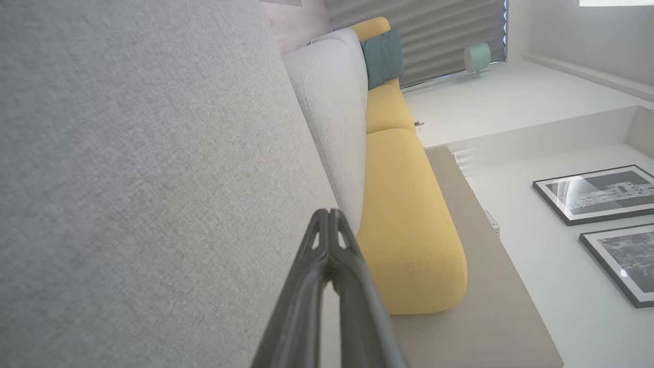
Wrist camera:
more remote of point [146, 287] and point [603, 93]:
point [603, 93]
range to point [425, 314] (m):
0.93
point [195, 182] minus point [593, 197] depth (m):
-1.23
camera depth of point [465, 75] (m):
3.16
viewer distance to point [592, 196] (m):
1.40
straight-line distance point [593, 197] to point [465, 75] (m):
2.36
